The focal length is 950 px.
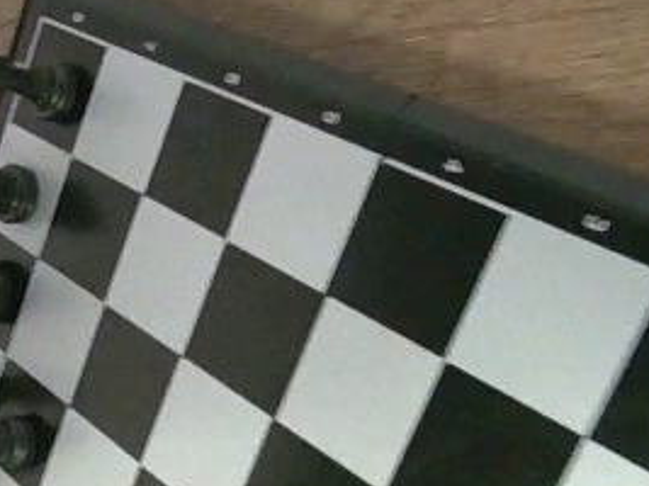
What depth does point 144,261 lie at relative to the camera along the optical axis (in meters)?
0.246

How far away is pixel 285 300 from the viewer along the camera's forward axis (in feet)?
0.722

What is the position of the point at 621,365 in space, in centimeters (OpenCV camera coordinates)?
(5.3, 2.3, 17.7)

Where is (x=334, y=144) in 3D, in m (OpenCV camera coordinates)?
(0.002, -0.022, 0.217)

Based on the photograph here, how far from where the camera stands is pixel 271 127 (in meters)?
0.228

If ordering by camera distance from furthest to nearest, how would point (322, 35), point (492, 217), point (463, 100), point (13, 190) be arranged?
point (13, 190) > point (322, 35) > point (463, 100) > point (492, 217)

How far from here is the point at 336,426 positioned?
0.209 metres

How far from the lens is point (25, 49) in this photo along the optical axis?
28.2 cm

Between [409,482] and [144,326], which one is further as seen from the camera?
[144,326]

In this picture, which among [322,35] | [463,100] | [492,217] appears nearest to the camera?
[492,217]

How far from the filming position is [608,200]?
182mm

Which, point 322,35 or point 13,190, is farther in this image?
point 13,190

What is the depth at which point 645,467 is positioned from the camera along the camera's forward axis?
0.173 meters

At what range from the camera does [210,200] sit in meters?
0.235

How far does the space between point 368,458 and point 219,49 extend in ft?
0.350

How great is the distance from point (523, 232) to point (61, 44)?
0.151 meters

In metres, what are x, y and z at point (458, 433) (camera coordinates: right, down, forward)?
(0.026, 0.039, 0.193)

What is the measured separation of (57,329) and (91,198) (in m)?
0.039

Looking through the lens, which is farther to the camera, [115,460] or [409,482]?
[115,460]

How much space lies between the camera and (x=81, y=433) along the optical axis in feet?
0.832

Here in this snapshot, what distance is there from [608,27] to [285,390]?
102 millimetres

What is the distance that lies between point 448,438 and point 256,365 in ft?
0.168
